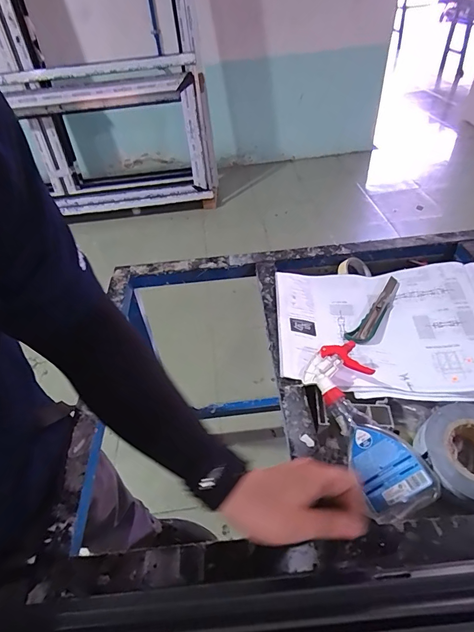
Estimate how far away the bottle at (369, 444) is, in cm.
57.6
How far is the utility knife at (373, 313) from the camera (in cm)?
76.0
